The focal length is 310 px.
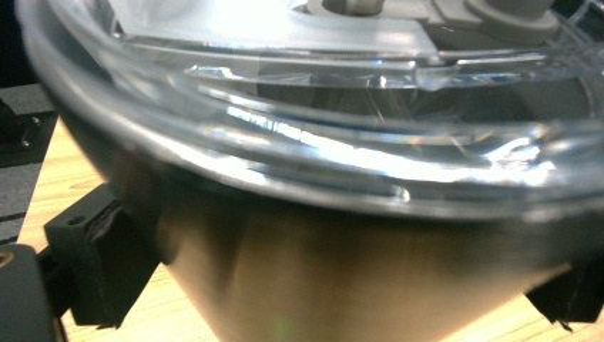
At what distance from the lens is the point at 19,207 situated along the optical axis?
973 millimetres

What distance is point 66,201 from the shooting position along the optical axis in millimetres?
249

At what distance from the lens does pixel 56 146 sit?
0.953 ft

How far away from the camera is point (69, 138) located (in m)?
0.298

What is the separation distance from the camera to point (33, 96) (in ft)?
4.378

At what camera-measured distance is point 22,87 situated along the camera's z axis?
4.493 ft

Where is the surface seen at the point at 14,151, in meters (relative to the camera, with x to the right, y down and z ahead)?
(-1.052, -0.072, 1.124)

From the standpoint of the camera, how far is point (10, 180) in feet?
3.423

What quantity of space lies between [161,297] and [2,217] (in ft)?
3.649

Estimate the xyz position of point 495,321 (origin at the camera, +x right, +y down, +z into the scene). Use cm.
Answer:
(12.8, 10.0, 20.3)

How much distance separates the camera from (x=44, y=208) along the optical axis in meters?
0.244

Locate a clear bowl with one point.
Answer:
(335, 187)
